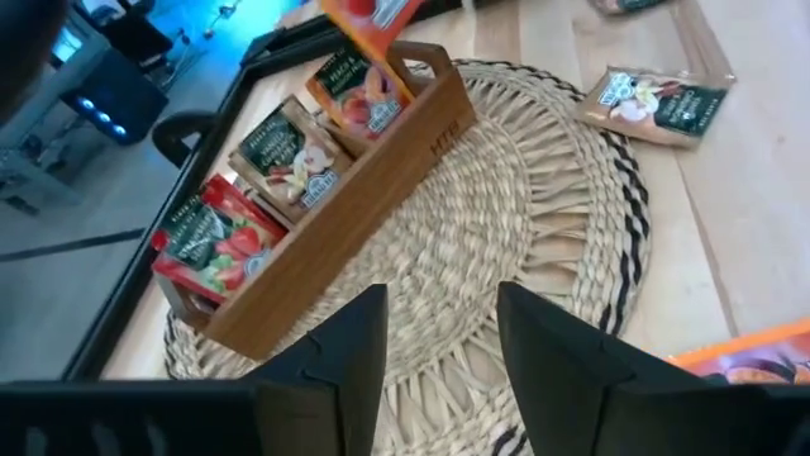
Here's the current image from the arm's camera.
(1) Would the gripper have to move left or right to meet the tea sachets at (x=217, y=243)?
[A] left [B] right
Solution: [A] left
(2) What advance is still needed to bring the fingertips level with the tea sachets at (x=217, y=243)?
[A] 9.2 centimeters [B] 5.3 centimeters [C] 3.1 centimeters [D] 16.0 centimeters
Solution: [D] 16.0 centimeters
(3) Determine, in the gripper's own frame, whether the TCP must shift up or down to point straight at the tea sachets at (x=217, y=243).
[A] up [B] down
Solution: [B] down
